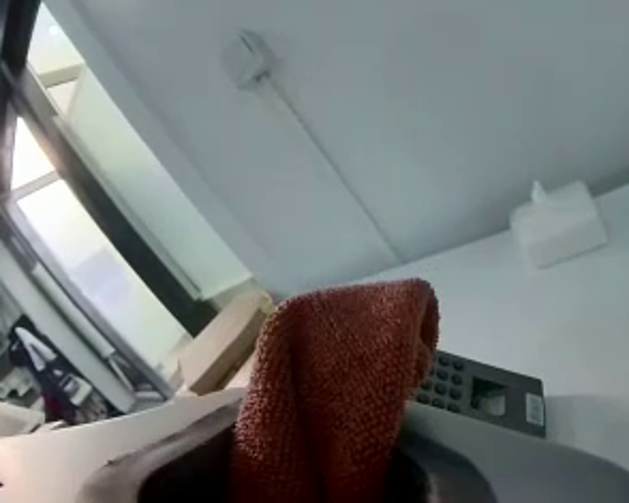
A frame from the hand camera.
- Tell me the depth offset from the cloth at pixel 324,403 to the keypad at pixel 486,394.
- 0.5 feet
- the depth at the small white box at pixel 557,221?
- 1.1 feet
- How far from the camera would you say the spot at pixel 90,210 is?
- 4.8 feet
